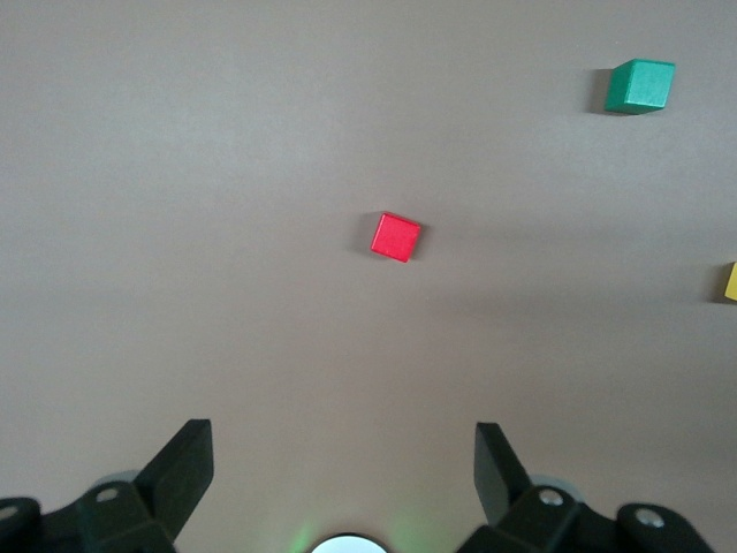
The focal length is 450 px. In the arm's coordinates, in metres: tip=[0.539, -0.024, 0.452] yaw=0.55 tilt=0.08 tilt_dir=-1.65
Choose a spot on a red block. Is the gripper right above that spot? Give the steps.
Red block: at (397, 233)
Spot straight below the gripper: (381, 274)
Error right in the image ≈ 0.024 m
Error up in the image ≈ 0.059 m
Image right, in the arm's axes = (cos(yaw), sin(yaw)) = (cos(0.55), sin(0.55)) = (0.853, 0.523)
Image up, in the arm's axes = (-sin(yaw), cos(yaw)) = (-0.523, 0.853)
Move = error right * image right + error up * image up = 0.024 * (0.853, 0.523) + 0.059 * (-0.523, 0.853) = (-0.010, 0.063) m
Target = tip + move = (0.539, -0.024) + (-0.010, 0.063) = (0.529, 0.039) m
Distance to move = sqrt((-0.010)^2 + 0.063^2) = 0.064 m
Lined up (within 0.02 m)? 0.064 >= 0.02, so no
